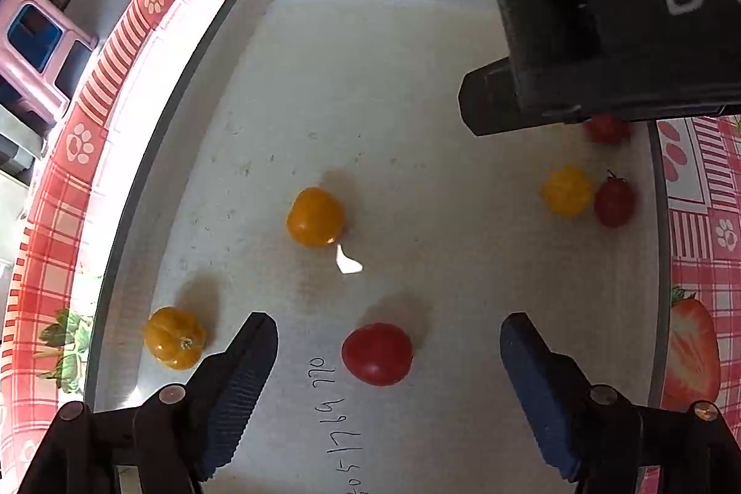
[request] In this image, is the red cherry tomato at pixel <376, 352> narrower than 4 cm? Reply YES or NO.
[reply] YES
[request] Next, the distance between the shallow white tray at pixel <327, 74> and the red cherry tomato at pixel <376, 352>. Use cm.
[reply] 13.2 cm
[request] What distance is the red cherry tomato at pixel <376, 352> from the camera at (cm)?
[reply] 12.0 cm
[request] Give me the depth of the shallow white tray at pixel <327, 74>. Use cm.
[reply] 17.8 cm
